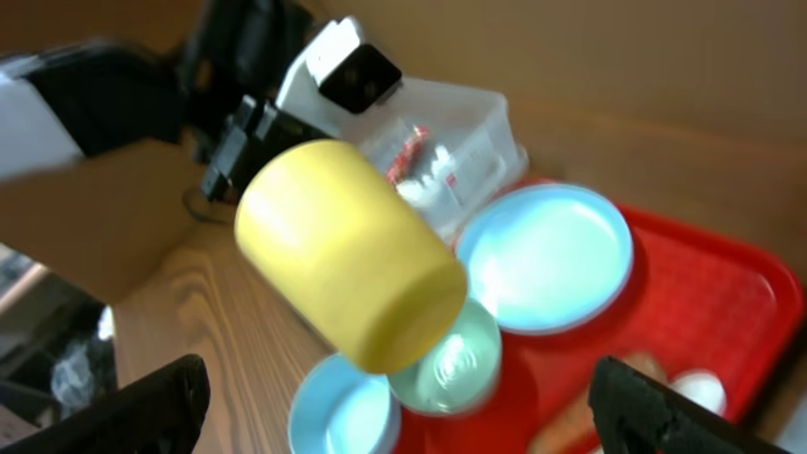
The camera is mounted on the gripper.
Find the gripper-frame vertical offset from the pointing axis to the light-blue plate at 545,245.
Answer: The gripper should go 13.7 cm down.
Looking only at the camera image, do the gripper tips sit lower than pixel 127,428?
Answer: No.
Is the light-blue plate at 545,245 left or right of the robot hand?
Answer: Should be right.
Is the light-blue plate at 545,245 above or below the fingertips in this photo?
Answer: In the photo, the light-blue plate at 545,245 is above the fingertips.
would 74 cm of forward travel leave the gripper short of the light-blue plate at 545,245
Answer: no
